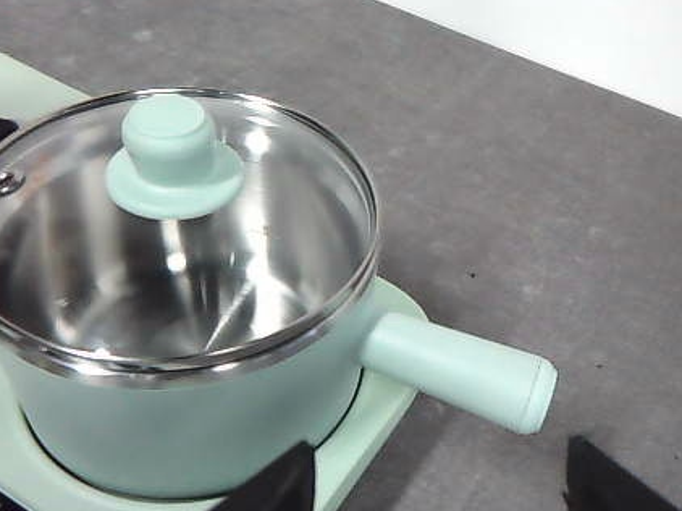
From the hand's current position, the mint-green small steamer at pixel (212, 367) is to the left.
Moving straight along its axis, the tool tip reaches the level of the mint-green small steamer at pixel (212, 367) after 11.3 centimeters.
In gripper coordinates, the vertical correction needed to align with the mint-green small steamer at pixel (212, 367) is 4.1 centimeters down.
